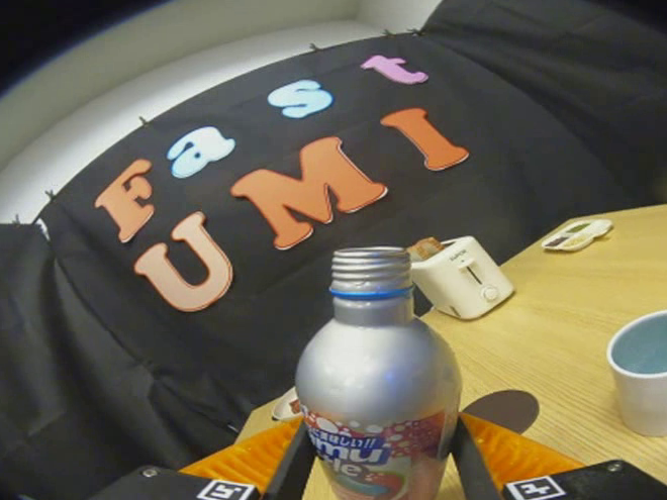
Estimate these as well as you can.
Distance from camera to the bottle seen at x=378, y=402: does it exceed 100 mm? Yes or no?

No

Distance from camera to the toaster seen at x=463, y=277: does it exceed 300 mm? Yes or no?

Yes

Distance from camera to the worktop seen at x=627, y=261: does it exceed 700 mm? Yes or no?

No

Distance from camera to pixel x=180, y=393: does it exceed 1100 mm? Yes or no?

No

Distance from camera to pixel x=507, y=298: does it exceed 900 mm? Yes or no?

No

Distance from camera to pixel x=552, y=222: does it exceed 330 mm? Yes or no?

Yes

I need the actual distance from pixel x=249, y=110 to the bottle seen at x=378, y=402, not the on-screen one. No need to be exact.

868 mm

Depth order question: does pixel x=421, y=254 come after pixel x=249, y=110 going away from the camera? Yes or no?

No

